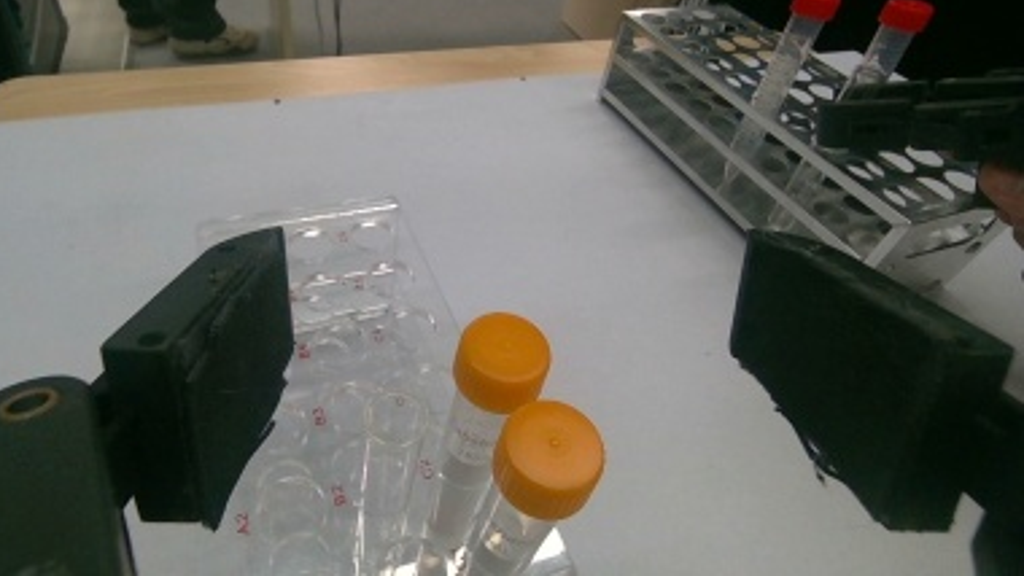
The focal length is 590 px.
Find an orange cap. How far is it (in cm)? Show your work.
Location: (551, 445)
Edge pixels: (548, 402), (548, 518)
Apparent size = 518 - 402 = 116 px
True size ≈ 2.2 cm
Distance from the camera = focal length · true size / apparent size = 590 · 2.2 / 116 = 11.2 cm
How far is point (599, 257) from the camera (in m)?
0.338
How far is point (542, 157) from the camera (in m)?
0.405
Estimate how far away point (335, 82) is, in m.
0.486
